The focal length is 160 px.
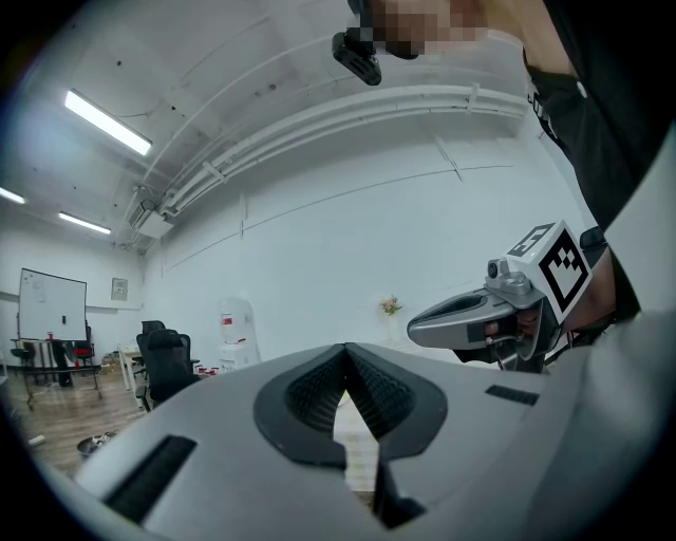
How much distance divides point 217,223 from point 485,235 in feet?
10.443

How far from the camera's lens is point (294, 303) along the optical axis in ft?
4.705

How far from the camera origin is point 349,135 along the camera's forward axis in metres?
1.632

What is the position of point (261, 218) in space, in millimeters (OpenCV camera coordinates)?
(-909, -596, 1718)

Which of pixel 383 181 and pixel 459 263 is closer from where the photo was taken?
pixel 459 263

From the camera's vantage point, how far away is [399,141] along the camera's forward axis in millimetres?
1453

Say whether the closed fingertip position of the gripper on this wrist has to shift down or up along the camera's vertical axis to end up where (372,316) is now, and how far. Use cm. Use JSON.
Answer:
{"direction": "down", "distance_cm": 33.1}

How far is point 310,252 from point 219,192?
6.820ft

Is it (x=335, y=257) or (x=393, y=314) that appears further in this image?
(x=335, y=257)

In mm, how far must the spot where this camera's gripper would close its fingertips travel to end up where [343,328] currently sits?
1257

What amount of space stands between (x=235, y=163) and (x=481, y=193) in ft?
8.505

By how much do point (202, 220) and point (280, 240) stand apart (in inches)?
70.19

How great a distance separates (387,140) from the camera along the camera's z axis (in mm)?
1493

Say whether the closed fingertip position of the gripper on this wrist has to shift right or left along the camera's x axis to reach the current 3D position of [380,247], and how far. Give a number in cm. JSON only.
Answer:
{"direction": "right", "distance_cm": 34.4}

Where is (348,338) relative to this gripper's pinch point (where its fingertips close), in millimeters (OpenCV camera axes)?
(66, 528, 1154)

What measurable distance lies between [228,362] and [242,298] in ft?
2.251

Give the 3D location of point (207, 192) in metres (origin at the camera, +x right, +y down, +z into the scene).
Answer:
(-2.344, -1.360, 2.211)

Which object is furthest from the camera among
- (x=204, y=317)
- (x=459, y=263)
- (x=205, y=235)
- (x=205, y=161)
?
(x=205, y=235)

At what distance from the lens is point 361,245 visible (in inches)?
53.67

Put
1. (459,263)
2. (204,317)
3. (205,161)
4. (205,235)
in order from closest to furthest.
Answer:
1. (459,263)
2. (205,161)
3. (204,317)
4. (205,235)

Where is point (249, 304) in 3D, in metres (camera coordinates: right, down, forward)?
(-0.956, 0.385, 1.561)

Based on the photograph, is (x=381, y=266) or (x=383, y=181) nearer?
(x=381, y=266)

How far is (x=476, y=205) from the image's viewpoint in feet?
3.747

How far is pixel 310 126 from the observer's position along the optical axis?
1230 mm

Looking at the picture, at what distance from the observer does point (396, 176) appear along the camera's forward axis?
1.387 metres

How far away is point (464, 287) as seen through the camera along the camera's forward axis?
107.6 cm

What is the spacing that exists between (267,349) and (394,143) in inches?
101.96
